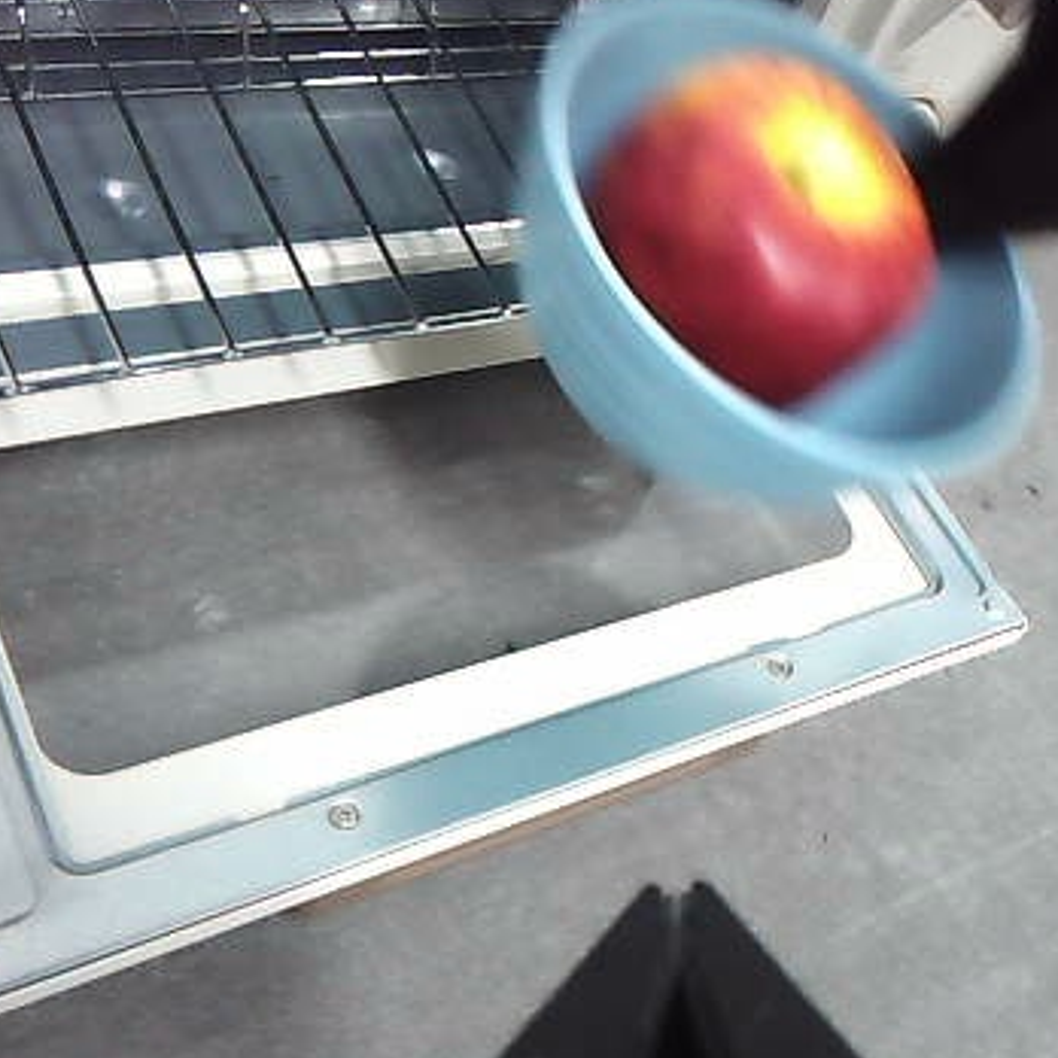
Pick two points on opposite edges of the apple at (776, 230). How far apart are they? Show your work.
True span ≈ 7.2 cm
Endpoints: (663, 97), (875, 347)
Span in the image = √((875 − 663)² + (347 − 97)²) = 328 px
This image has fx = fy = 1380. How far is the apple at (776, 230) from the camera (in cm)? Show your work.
Distance from the camera = focal length × true span / span in the image = 1380 × 7.2 / 328 = 30.3 cm
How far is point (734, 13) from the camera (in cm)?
32.2
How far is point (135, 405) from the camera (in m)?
0.351
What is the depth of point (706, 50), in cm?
32.1
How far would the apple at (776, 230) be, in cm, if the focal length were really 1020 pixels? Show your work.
Distance from the camera = focal length × true span / span in the image = 1020 × 7.2 / 328 = 22.4 cm
